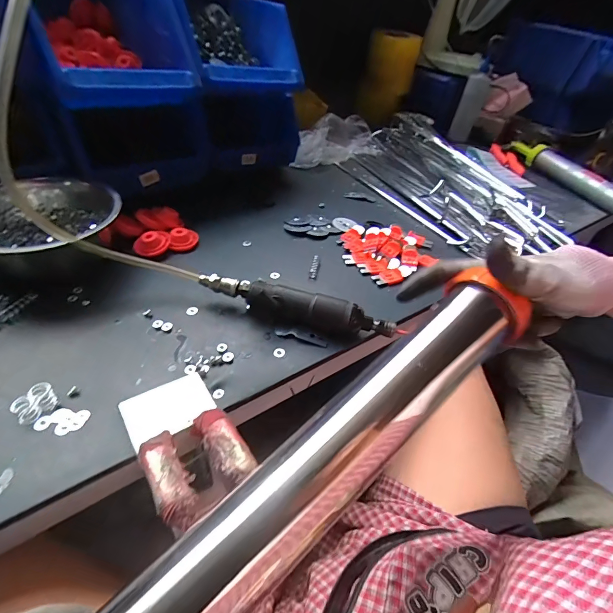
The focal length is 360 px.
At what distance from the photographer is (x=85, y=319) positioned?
417 millimetres

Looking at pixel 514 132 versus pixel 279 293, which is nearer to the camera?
pixel 279 293

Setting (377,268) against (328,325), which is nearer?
(328,325)

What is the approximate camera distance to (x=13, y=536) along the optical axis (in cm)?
27.5

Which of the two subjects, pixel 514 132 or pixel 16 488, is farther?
pixel 514 132

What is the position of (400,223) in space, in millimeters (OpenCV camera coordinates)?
(175, -154, 677)

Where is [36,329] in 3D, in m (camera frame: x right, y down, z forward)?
(-0.294, 0.025, 0.396)

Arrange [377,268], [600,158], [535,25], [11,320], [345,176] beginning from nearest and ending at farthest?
[11,320], [377,268], [345,176], [600,158], [535,25]

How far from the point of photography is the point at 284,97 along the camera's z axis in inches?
27.59

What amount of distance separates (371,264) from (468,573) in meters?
0.385

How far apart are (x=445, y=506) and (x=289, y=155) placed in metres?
0.675

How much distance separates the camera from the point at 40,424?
1.034ft

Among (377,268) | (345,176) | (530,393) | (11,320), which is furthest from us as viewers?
(345,176)

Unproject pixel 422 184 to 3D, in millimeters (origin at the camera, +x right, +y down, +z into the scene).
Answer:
(232, -242, 726)

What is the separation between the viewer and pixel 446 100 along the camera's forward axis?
104.8cm

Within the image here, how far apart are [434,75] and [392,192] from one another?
582 millimetres

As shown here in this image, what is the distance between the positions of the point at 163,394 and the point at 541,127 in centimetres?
118.4

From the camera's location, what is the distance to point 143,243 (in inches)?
19.91

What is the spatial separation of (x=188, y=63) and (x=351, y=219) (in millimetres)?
352

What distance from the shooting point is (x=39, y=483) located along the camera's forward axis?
0.280 metres

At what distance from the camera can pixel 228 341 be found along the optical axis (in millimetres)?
411

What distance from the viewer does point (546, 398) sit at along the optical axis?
2.030 ft

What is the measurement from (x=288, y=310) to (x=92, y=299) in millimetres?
237
